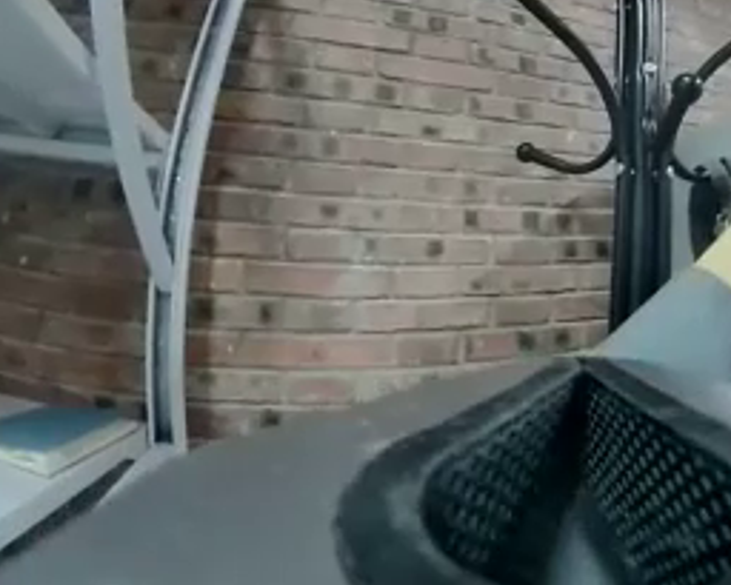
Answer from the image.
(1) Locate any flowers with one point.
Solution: I can't find the flowers in this picture.
(2) Point to a rack.
Solution: (x=638, y=126)
(3) Distance of the surface at (x=438, y=29) relative to the surface at (x=286, y=112)? Use inches.
Solution: 14.0 in
(4) Need the closer of the surface at (x=195, y=243) and the surface at (x=692, y=178) to the camera.
Solution: The surface at (x=692, y=178) is closer.
